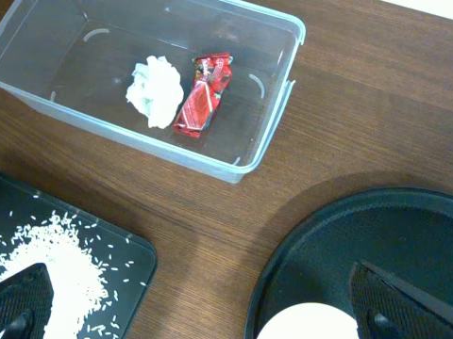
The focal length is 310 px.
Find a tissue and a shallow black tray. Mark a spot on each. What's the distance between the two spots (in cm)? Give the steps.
Tissue: pixel (155, 92), depth ≈ 37.5 cm
Shallow black tray: pixel (416, 231), depth ≈ 35.2 cm
Difference in the image plane ≈ 34.8 cm
Depth difference = 37.5 − 35.2 = 2.3 cm
Distance = √(difference in the image plane² + depth difference²) = √(34.8² + 2.3²) = 34.9 cm
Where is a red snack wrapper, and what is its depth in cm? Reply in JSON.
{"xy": [213, 69], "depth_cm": 39.3}
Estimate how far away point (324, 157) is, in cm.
38.6
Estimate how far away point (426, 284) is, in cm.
33.6
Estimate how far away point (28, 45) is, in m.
0.368
